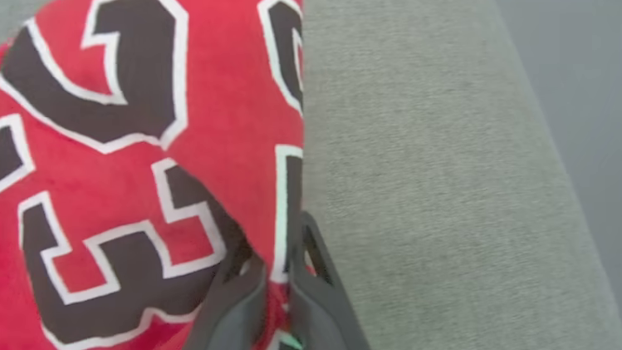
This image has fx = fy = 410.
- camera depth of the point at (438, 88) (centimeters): 25.8
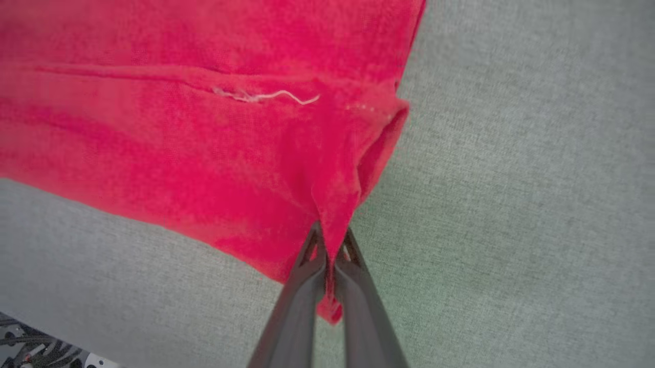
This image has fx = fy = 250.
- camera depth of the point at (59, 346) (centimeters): 15.0
